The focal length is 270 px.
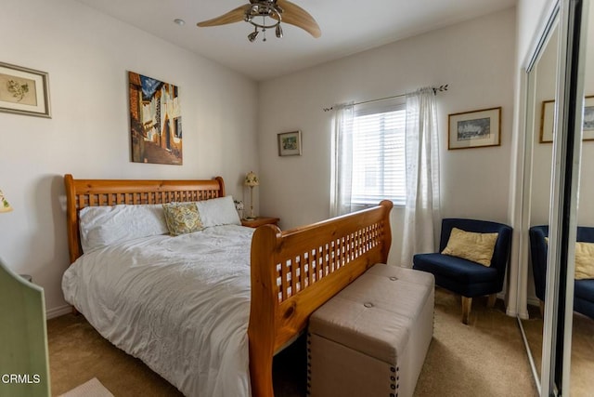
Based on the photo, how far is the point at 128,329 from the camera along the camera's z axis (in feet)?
5.50

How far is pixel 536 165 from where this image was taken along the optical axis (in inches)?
74.4

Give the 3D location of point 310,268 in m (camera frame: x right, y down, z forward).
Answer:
(0.07, 0.38, 1.50)

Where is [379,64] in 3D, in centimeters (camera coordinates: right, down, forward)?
(99, -161, 327)

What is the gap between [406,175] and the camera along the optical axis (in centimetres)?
304

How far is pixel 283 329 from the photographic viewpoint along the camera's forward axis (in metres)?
1.27

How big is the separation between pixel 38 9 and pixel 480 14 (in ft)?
12.9

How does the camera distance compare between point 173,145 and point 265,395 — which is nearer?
point 265,395

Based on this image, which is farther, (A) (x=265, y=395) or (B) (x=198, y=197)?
(B) (x=198, y=197)

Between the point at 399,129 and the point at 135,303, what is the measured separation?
3022 mm

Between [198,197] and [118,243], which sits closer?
[118,243]

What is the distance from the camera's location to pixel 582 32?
114 centimetres

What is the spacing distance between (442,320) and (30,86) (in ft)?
12.9

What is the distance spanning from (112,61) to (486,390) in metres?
3.98

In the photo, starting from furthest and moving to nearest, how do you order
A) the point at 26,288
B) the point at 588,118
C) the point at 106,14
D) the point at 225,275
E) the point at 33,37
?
1. the point at 106,14
2. the point at 33,37
3. the point at 225,275
4. the point at 588,118
5. the point at 26,288

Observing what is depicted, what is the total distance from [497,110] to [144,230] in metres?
3.55

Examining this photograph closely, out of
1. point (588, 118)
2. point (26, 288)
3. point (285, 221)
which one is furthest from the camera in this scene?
point (285, 221)

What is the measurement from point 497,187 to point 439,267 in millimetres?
1037

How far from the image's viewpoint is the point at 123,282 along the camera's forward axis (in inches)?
69.7

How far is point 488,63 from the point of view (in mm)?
2645

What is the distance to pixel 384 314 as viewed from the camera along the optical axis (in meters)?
1.44

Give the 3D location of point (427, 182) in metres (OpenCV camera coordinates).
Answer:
(1.41, -0.17, 2.93)

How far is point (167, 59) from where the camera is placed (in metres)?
3.14
